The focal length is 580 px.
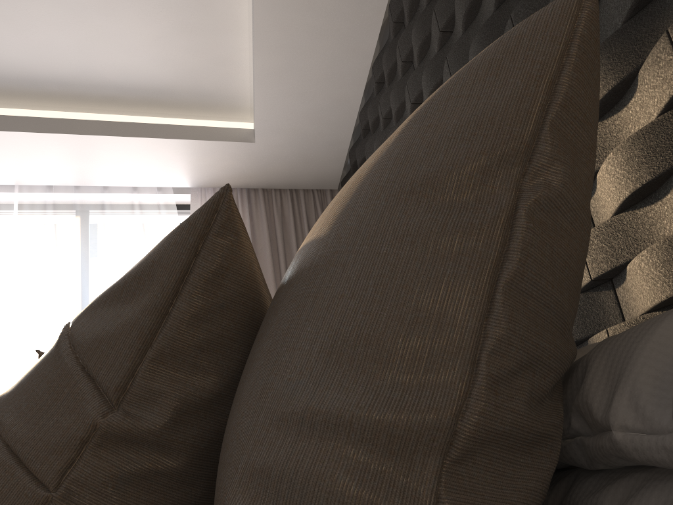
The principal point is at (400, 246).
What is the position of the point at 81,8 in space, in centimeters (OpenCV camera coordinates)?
(-132, -99, 239)

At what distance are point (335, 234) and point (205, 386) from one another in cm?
22

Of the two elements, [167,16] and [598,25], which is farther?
[167,16]

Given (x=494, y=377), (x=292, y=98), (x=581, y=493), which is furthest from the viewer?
(x=292, y=98)

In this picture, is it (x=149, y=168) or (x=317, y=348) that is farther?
(x=149, y=168)

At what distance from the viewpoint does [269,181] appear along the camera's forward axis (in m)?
3.69

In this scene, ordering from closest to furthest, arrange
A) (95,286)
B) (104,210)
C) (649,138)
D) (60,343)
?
(60,343), (649,138), (95,286), (104,210)

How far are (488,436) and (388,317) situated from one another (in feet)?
0.37

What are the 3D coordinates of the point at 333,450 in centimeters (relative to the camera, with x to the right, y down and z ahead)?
(-5, 14, 40)

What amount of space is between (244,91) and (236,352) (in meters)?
2.74

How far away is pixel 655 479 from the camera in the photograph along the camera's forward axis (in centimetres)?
41

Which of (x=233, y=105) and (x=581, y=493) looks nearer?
(x=581, y=493)

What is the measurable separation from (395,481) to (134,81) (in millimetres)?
2960

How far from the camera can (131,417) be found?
21.9 inches

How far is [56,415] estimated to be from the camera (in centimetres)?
56

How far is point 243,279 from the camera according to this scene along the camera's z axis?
0.60 metres

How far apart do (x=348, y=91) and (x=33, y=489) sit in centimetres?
262

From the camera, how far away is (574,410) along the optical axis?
494mm

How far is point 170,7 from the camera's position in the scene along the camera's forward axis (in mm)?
2473

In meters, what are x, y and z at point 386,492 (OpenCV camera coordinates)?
(-0.01, 0.16, 0.38)

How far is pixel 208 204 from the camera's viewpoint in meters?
0.57

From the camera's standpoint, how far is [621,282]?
117 centimetres

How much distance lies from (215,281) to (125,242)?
3072 mm
